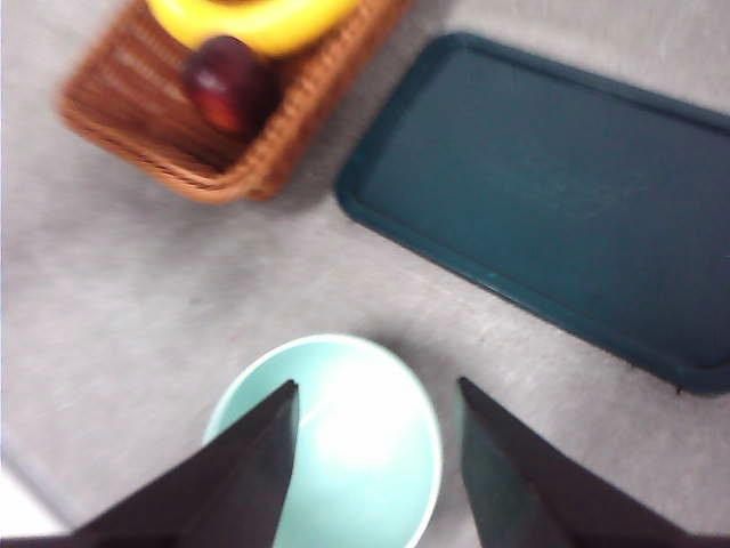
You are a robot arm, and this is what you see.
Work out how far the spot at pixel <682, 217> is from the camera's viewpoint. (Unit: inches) 11.7 in
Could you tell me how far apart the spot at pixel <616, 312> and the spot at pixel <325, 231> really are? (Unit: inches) 7.4 in
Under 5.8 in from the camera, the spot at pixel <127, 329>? no
